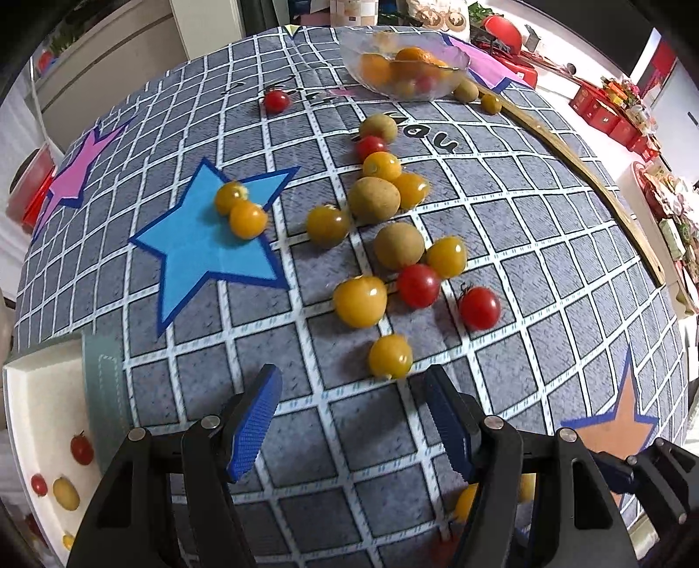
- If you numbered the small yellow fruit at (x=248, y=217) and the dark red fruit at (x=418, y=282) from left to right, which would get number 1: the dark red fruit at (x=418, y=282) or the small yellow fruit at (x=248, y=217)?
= the small yellow fruit
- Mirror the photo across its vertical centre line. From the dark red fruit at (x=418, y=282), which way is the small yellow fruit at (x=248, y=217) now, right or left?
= right
